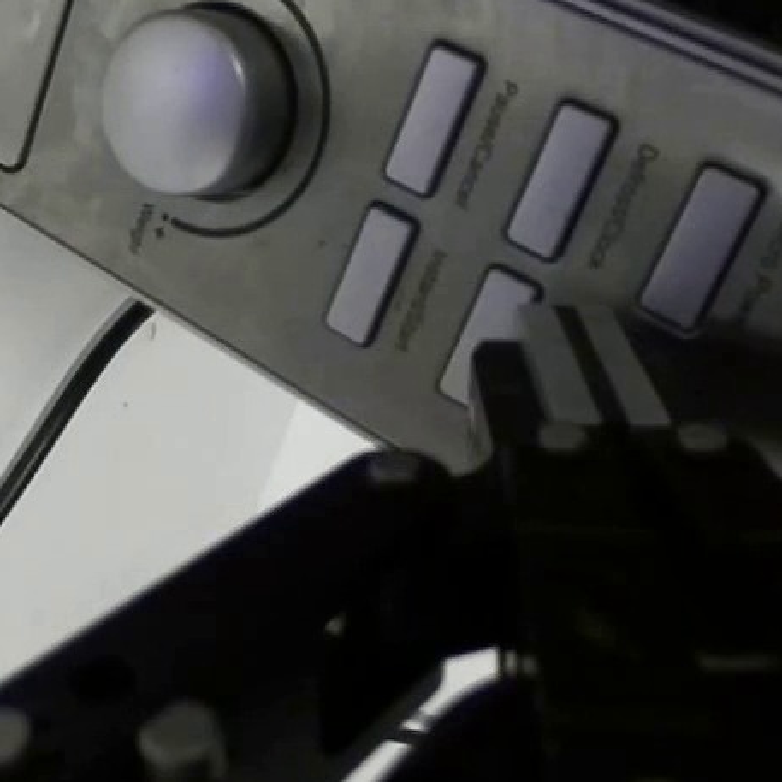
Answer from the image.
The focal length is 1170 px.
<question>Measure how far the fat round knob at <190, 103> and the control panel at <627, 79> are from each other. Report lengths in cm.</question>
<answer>6.6</answer>
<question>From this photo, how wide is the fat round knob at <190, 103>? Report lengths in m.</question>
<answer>0.032</answer>
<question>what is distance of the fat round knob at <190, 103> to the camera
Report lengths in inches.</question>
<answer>7.2</answer>
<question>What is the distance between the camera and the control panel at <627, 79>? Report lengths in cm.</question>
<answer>16.3</answer>
